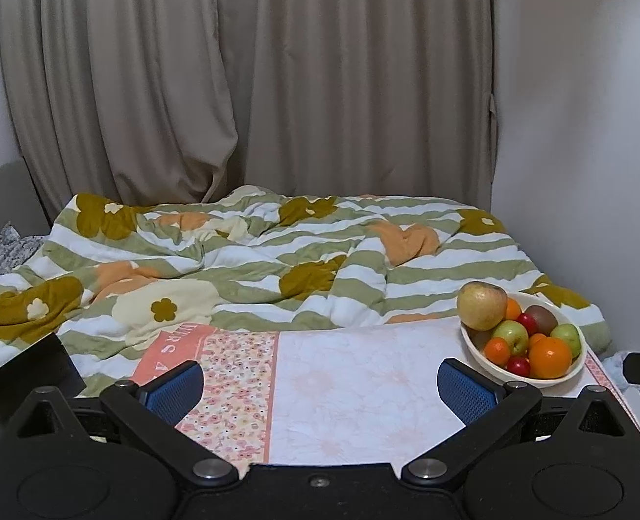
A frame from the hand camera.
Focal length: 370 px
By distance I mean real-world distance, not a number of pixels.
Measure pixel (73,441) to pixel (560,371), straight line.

48 centimetres

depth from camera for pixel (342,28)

127 centimetres

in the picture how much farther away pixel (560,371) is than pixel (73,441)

31 centimetres

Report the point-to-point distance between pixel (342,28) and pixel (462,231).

94 centimetres

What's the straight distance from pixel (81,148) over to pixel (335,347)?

151 centimetres

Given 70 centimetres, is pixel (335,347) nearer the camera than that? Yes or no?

yes

